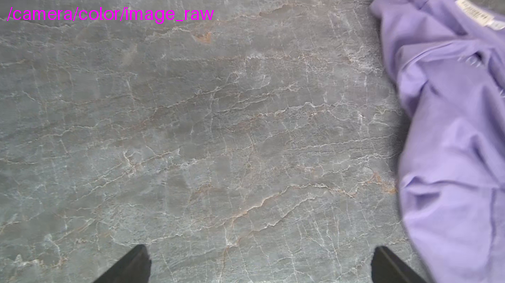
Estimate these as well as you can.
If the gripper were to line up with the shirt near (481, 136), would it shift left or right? right
